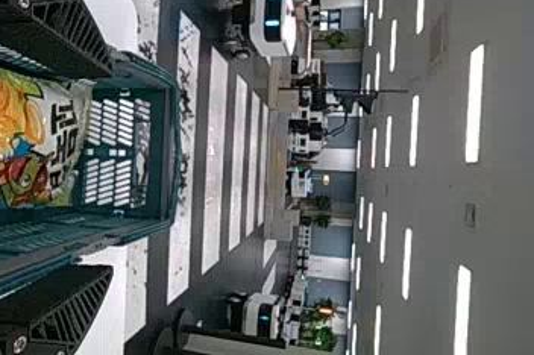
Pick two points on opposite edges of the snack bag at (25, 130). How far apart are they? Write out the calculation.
Real span: about 14.2 cm
Edge pixels: (25, 76), (25, 207)
Apparent span = 207 - 76 = 131 px
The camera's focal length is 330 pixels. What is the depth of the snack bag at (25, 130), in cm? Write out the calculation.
Depth = focal length * real span / apparent span = 330 * 14.2 / 131 = 35.8 cm
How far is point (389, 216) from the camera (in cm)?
748.5
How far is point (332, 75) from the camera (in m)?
12.921
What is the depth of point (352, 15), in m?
12.695
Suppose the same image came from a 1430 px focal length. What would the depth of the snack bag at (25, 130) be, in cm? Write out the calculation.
Depth = focal length * real span / apparent span = 1430 * 14.2 / 131 = 155.0 cm
